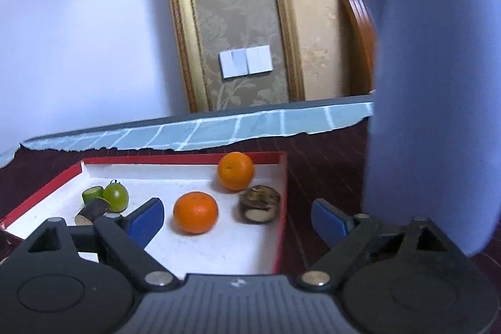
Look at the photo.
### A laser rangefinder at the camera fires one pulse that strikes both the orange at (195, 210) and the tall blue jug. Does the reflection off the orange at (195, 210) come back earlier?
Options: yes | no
no

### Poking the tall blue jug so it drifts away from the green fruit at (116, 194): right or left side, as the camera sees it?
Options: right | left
left

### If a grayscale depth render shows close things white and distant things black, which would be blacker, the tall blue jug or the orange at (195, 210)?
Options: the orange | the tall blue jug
the orange

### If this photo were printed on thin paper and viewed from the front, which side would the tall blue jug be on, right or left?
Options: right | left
right

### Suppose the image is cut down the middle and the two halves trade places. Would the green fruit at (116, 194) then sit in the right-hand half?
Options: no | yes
yes

